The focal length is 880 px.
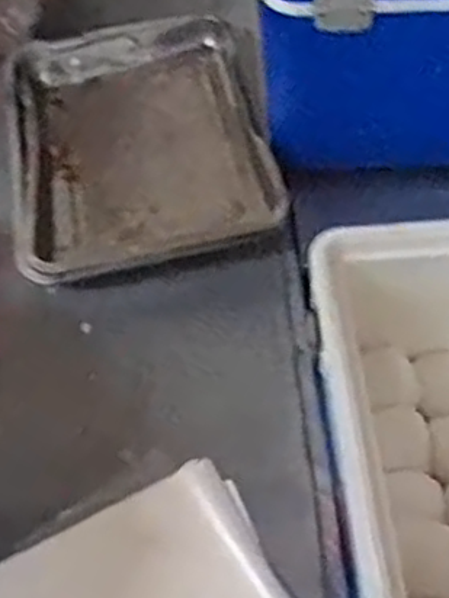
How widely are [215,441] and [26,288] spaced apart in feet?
0.834

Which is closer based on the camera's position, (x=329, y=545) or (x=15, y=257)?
(x=329, y=545)

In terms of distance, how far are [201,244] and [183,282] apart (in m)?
0.045

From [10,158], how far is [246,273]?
325 mm

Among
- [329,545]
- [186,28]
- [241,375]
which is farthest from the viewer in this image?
[186,28]

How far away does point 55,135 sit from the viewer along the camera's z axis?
106.4 centimetres

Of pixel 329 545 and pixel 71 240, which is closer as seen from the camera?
pixel 329 545

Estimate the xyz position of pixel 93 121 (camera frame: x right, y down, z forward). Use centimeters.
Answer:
(-16.2, -22.1, 107.3)

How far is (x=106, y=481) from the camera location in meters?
0.864

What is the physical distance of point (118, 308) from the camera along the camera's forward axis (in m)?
0.930

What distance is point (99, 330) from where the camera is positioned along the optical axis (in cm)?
91.7

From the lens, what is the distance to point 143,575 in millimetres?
787

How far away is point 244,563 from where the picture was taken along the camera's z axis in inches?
30.97

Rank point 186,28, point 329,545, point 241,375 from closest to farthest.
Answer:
point 329,545
point 241,375
point 186,28

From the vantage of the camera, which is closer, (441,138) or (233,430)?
(233,430)

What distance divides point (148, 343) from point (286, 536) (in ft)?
0.779

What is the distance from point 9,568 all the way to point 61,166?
1.493 ft

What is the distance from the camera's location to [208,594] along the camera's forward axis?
77.9 centimetres

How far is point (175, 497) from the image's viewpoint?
2.667 ft

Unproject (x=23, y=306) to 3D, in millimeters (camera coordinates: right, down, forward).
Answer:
(-207, 6, 922)

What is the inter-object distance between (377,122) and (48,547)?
540 millimetres

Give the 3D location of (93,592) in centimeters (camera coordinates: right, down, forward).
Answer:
(-11.0, 24.5, 78.1)

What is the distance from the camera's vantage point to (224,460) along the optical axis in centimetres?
85.3
